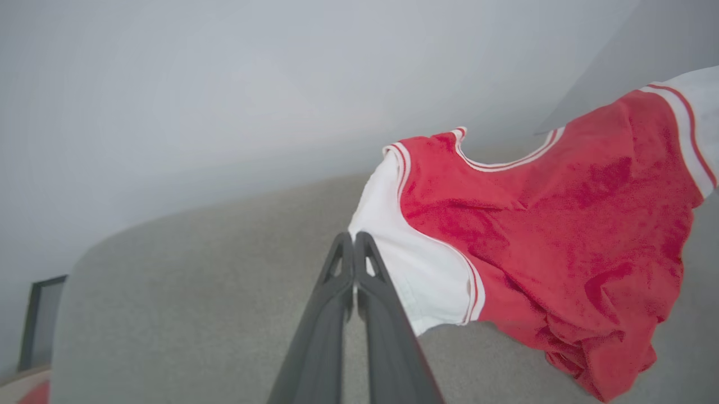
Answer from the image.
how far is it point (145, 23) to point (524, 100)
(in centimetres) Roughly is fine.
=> 66 cm
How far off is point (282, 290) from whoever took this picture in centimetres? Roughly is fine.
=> 31 cm
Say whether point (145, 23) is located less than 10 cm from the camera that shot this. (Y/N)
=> N
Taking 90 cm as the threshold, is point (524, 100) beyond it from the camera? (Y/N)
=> N
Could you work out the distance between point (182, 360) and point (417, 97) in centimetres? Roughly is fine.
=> 49 cm
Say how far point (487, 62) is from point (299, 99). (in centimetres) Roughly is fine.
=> 32 cm
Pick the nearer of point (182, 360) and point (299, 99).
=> point (182, 360)
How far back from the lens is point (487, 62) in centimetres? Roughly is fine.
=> 46 cm
